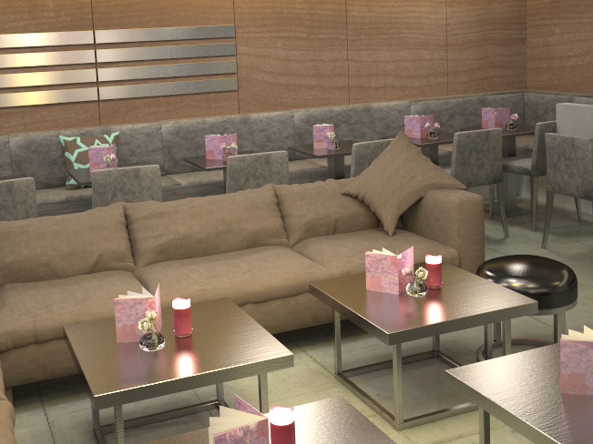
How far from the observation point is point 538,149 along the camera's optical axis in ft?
18.4

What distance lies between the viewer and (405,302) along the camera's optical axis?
3.18 metres

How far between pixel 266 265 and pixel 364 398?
0.81 metres

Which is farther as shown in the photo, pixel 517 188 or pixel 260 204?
pixel 517 188

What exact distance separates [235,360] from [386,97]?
438 centimetres

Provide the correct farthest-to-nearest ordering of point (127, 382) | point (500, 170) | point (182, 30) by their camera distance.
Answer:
point (182, 30), point (500, 170), point (127, 382)

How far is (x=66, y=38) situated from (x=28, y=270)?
8.14 ft

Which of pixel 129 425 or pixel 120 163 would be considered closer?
pixel 129 425

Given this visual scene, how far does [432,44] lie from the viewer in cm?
678

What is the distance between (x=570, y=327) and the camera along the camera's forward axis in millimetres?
3970

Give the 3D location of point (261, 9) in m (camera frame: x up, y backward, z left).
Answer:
(1.64, -6.10, 0.27)

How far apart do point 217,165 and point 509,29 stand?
3430 millimetres

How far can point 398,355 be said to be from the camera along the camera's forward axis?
3004mm

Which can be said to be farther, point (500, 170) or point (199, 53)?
point (199, 53)

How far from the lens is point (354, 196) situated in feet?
13.9

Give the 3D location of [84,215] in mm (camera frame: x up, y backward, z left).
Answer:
(33, -3819, 1006)

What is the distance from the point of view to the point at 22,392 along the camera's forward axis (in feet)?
11.5

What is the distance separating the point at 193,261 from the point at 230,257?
18 centimetres

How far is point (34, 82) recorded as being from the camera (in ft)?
18.1

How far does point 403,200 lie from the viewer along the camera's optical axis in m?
4.17

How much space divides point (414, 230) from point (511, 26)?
353 cm

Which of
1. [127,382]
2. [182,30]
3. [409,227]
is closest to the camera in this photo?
[127,382]

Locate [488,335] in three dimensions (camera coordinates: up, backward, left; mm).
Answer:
(-472, -3493, -810)
